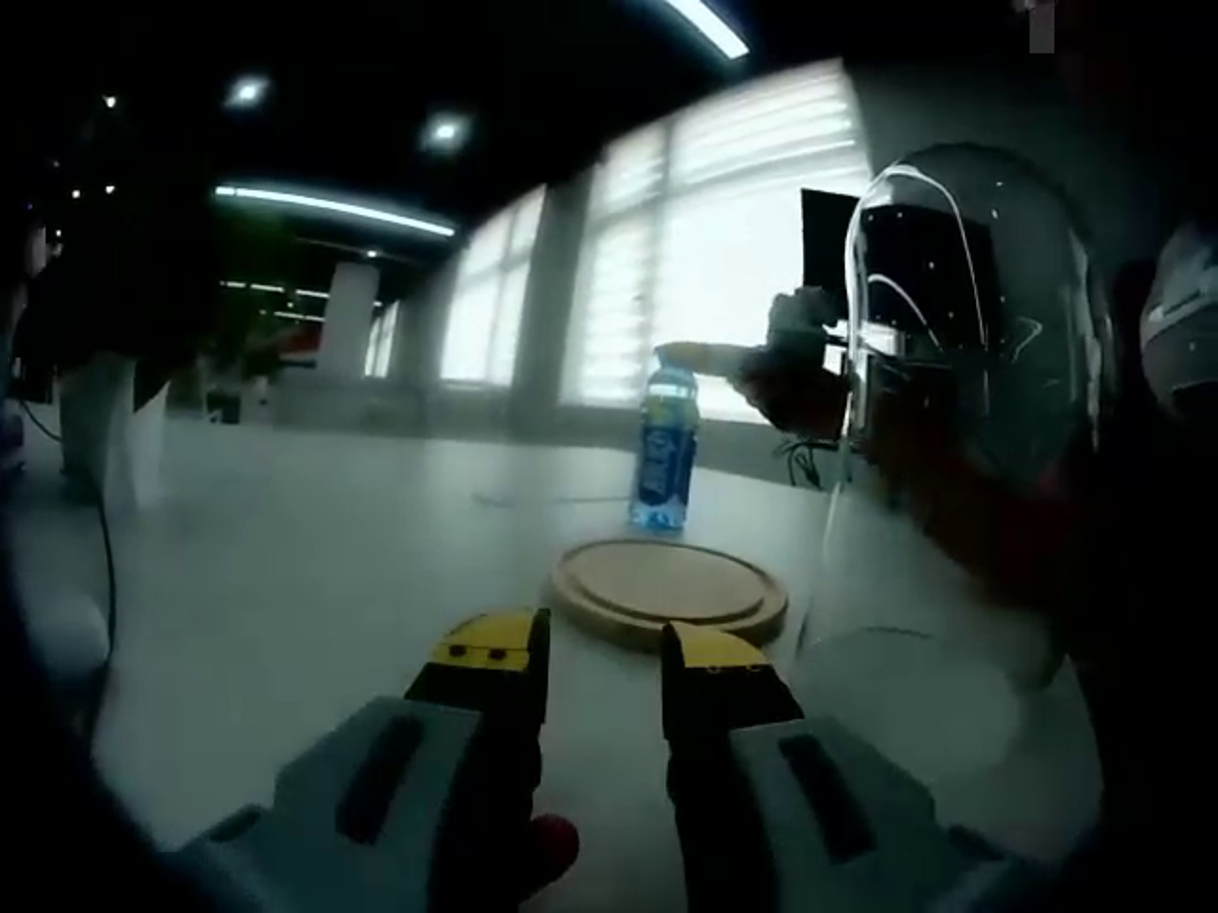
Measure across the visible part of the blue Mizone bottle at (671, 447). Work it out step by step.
Real size ≈ 6.0 cm
Opposite edges: (641, 444), (694, 451)
Apparent size = √((694 − 641)² + (451 − 444)²) = 53 px
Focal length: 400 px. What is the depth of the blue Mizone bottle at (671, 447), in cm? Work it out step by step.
Depth = focal length × real size ÷ apparent size = 400 × 6.0 ÷ 53 = 45.3 cm
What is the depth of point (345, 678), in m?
0.12
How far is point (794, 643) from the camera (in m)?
0.21
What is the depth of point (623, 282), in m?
2.10
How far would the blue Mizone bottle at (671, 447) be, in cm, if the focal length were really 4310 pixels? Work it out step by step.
Depth = focal length × real size ÷ apparent size = 4310 × 6.0 ÷ 53 = 487.9 cm
